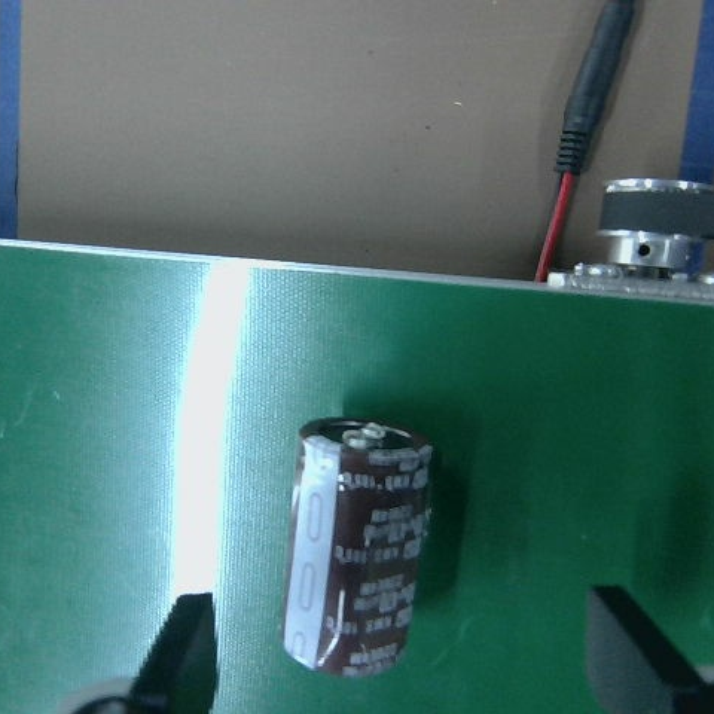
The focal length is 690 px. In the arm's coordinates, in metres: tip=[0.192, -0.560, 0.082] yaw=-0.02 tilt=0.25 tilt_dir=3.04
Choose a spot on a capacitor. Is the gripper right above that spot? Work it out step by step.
Capacitor: pixel (360, 494)
Spot straight below the gripper: (397, 611)
Gap right in the image ≈ -0.005 m
Gap up in the image ≈ 0.032 m
Image right, in the arm's axes = (cos(yaw), sin(yaw)) = (cos(-0.02), sin(-0.02)) = (1.000, -0.020)
Image up, in the arm's axes = (-sin(yaw), cos(yaw)) = (0.020, 1.000)
Move = gap right × image right + gap up × image up = -0.005 × (1.000, -0.020) + 0.032 × (0.020, 1.000) = (-0.004, 0.032) m
New position = tip + move = (0.192, -0.560) + (-0.004, 0.032) = (0.188, -0.528) m
Distance to move = √((-0.004)² + 0.032²) = 0.032 m
Lined up (within 0.02 m)? 0.032 ≥ 0.02, so no
